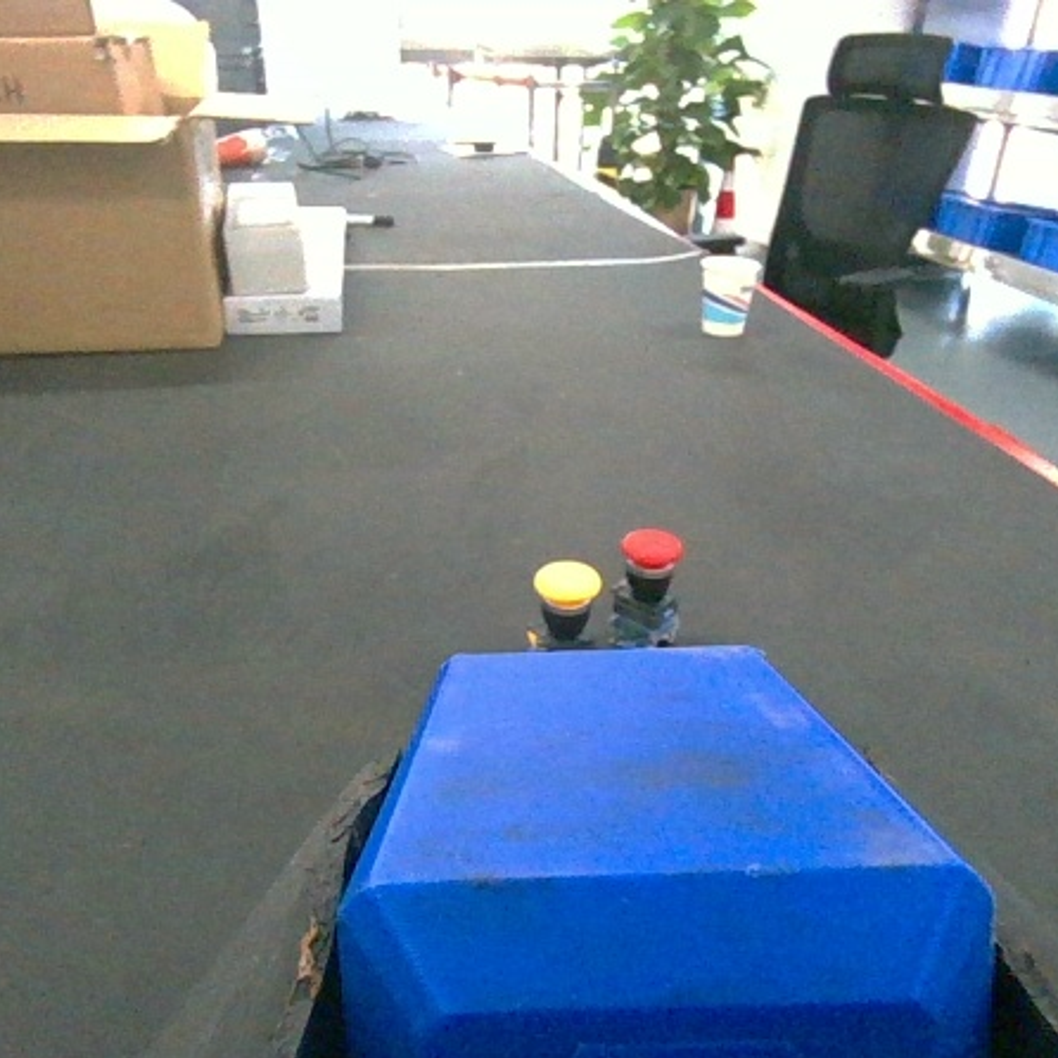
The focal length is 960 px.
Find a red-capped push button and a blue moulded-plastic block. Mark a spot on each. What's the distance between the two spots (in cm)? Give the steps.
Red-capped push button: at (651, 577), depth ≈ 59.9 cm
Blue moulded-plastic block: at (660, 914), depth ≈ 6.5 cm
Gap across the image ≈ 6.7 cm
Depth gap = 59.9 − 6.5 = 53.4 cm
Straight-line distance = √(gap across the image² + depth gap²) = √(6.7² + 53.4²) = 53.8 cm
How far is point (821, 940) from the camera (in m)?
0.07
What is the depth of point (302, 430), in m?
0.94
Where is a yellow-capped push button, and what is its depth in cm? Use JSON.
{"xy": [570, 601], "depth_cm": 55.5}
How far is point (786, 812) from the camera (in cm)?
7.4
